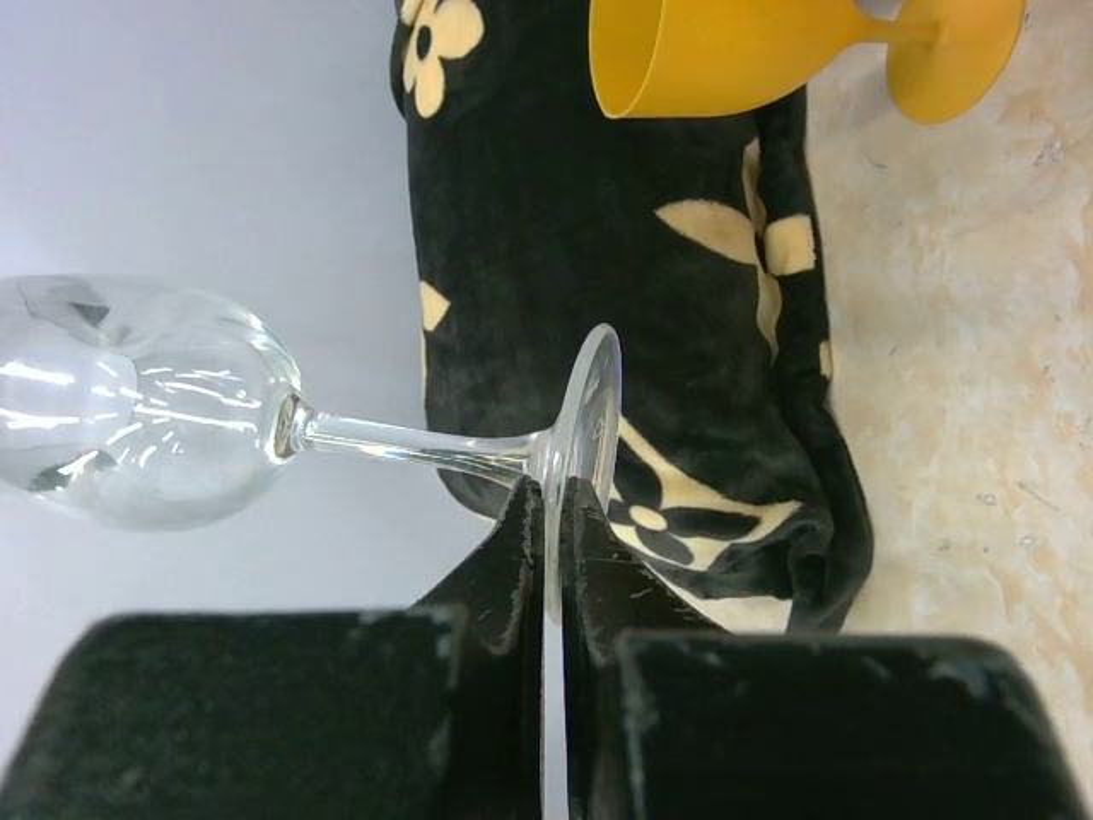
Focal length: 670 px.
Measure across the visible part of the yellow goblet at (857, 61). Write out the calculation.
Actual size ≈ 18.1 cm
Edges: (591, 61), (1006, 61)
Size in the image = 1006 - 591 = 415 px
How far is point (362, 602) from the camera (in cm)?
63.0
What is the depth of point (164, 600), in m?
0.58
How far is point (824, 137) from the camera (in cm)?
39.7
